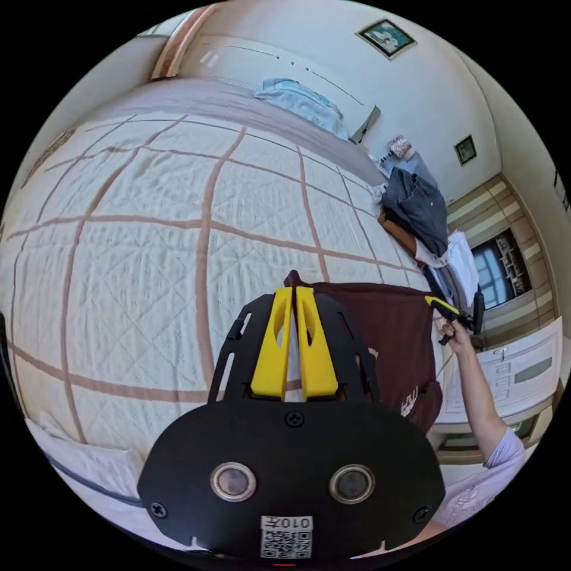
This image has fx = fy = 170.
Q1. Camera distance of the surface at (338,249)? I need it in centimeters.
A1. Roughly 34.3 cm

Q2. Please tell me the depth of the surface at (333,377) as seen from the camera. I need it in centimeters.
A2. Roughly 6.5 cm

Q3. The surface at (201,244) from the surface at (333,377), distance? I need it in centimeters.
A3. Roughly 21.5 cm

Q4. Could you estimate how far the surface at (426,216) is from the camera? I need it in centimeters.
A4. Roughly 46.5 cm

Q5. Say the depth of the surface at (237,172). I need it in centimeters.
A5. Roughly 28.0 cm

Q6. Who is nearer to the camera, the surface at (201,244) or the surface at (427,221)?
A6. The surface at (201,244)

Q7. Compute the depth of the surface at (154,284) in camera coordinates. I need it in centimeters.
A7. Roughly 15.6 cm

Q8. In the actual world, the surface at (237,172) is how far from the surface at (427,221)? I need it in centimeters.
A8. Roughly 66.1 cm

